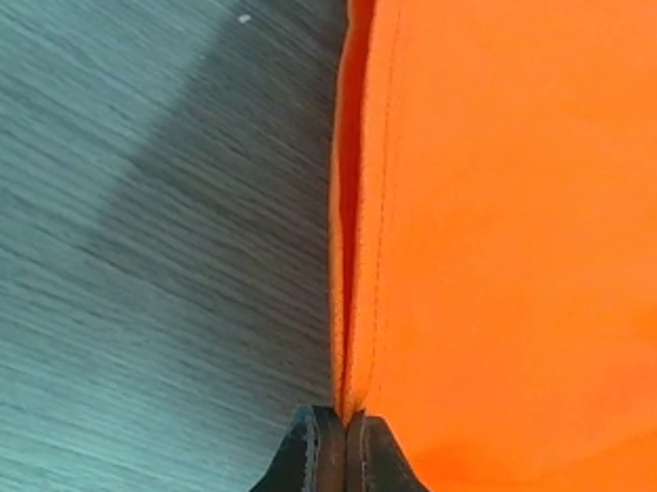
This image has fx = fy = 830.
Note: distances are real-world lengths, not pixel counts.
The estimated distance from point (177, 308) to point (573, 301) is 15.6 cm.
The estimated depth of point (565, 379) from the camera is 32.1 cm.
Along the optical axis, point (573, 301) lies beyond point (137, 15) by 7.2 cm.
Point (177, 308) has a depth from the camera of 26.3 cm.
